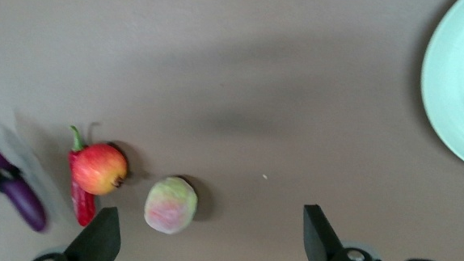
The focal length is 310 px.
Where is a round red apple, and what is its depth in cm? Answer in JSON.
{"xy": [99, 168], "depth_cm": 46.8}
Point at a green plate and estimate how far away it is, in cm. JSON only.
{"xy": [455, 65], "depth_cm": 31.4}
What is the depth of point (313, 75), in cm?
37.8
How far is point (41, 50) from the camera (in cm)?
53.7
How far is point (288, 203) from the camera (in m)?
0.430
